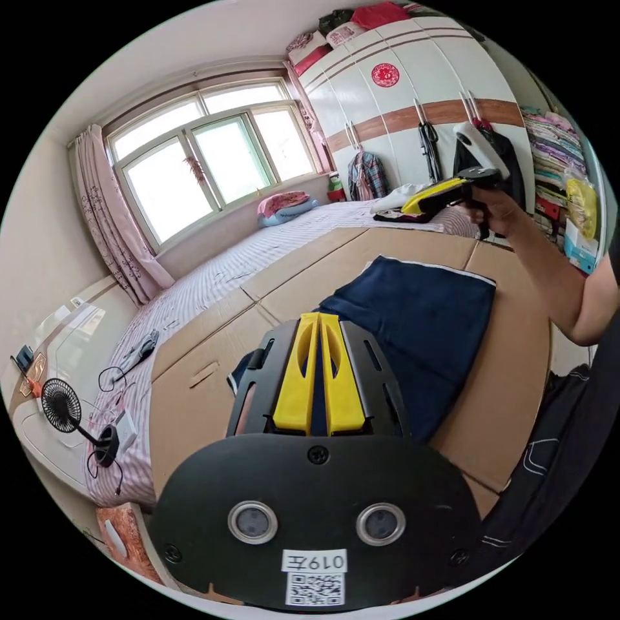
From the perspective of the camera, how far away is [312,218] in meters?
2.311

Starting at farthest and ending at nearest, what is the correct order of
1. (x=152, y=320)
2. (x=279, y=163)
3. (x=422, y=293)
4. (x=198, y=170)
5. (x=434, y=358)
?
(x=279, y=163)
(x=198, y=170)
(x=152, y=320)
(x=422, y=293)
(x=434, y=358)

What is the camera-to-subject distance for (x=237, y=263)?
1.897m

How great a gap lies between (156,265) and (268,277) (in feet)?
8.998

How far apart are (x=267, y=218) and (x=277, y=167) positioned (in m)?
1.826

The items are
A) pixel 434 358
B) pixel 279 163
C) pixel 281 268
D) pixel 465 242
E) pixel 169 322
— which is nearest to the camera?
pixel 434 358

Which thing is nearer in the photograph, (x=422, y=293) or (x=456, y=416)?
(x=456, y=416)

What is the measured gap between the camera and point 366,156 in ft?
7.891

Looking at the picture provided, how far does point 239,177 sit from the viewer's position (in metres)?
3.050

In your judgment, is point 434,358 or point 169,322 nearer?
point 434,358

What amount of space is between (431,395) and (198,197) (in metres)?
4.325

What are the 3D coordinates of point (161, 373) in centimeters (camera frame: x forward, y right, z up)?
(73.9, -81.9, -31.7)

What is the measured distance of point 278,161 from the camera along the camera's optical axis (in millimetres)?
3307

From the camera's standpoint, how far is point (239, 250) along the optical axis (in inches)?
94.10

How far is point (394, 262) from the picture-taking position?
69.4 cm

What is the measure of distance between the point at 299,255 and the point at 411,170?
8.851 feet

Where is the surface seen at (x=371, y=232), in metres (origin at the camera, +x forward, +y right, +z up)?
(1.146, 0.389, 0.565)

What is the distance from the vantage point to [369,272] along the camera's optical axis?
703 mm

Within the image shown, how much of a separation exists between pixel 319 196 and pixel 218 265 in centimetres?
293.2

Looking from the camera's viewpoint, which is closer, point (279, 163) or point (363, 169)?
point (363, 169)

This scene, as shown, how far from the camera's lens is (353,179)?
286.6 cm

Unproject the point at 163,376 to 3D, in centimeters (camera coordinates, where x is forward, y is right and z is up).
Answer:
(71.2, -78.2, -32.2)

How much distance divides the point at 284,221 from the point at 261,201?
94.1cm
